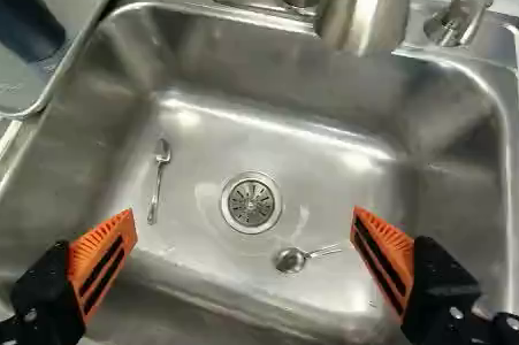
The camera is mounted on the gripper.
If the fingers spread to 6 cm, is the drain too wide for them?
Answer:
yes
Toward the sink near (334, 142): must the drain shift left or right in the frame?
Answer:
right
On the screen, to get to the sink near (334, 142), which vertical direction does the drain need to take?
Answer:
up
